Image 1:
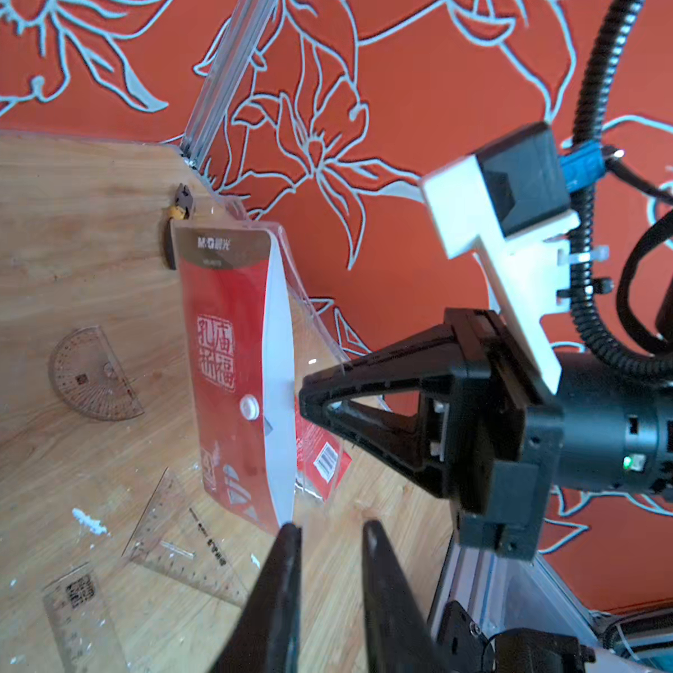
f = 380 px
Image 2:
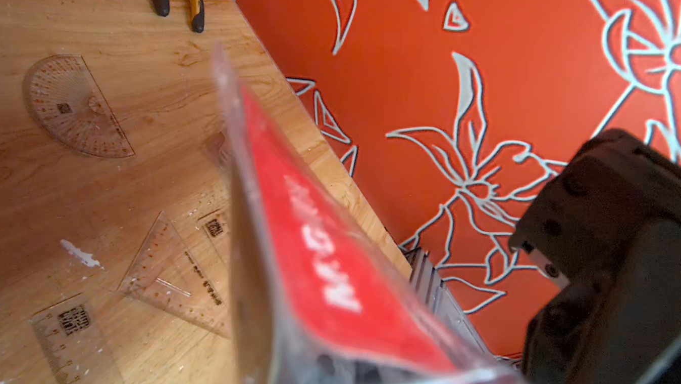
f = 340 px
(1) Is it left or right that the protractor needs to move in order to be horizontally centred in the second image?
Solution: right
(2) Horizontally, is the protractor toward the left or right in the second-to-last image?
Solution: left
